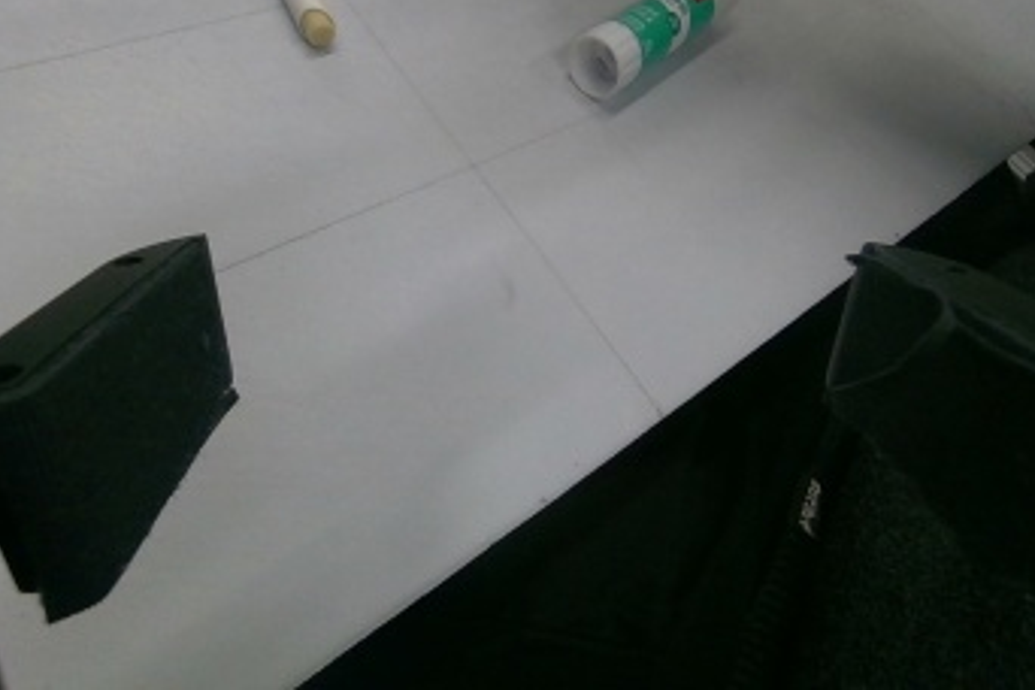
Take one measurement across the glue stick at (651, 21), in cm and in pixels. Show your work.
Physical size ≈ 2.1 cm
Endpoints: (640, 4), (670, 50)
Size in the image = sqrt((670 - 640)^2 + (50 - 4)^2) = 55 px
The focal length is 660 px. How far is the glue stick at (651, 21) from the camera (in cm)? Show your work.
Depth = focal length * physical size / size in the image = 660 * 2.1 / 55 = 25.2 cm
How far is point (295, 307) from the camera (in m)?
0.19
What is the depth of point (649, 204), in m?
0.25
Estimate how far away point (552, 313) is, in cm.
21.4
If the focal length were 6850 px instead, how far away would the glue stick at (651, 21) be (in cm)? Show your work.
Depth = focal length * physical size / size in the image = 6850 * 2.1 / 55 = 261.5 cm
